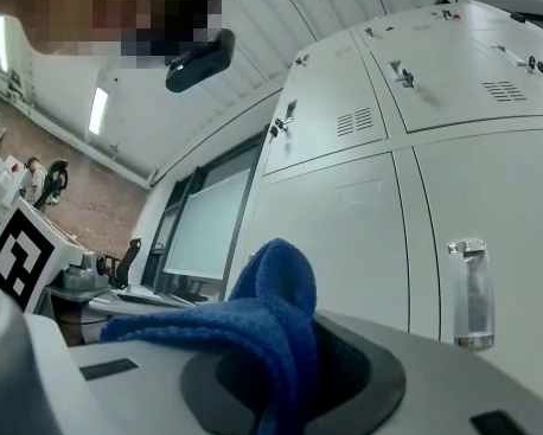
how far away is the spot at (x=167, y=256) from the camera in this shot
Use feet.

8.9 feet

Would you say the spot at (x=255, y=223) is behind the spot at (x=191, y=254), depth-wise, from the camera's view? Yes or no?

No

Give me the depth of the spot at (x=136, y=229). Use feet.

11.3 feet

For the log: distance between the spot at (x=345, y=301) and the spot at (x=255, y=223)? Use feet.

0.7 feet

